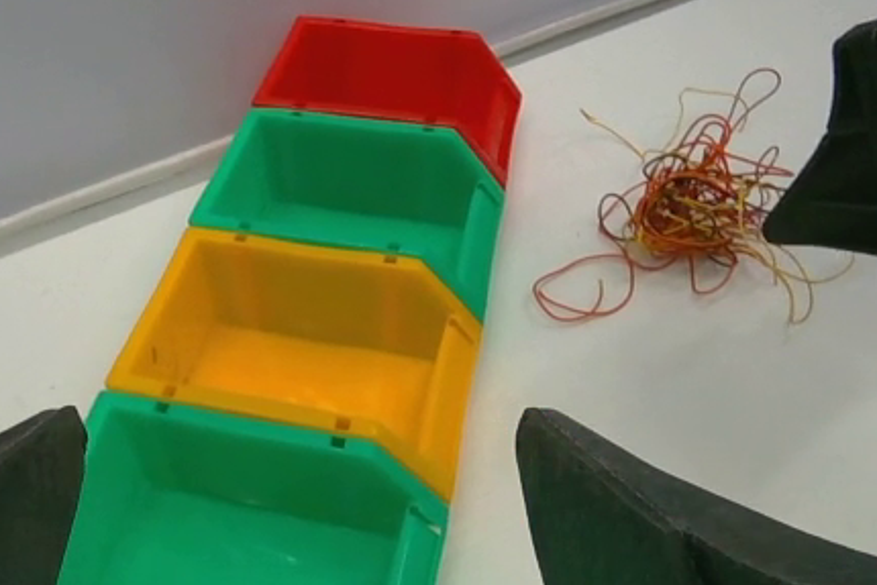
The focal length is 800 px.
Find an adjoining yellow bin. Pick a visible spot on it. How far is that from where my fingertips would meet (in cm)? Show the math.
Where the fingertips would meet: at (298, 422), depth: about 14.9 cm
Adjoining yellow bin: at (349, 343), depth: about 49.9 cm
Ahead = object depth - fingertip depth = 49.9 - 14.9 = 35.0 cm
Right of the fingertips: about 1.8 cm
Down from the fingertips: about -1.1 cm
Straight-line distance = sqrt(ahead^2 + right^2 + down^2) = sqrt(35.0^2 + 1.8^2 + (-1.1)^2) = 35.1 cm
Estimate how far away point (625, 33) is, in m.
0.72
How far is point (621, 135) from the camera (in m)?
0.63
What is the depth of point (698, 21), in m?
0.73
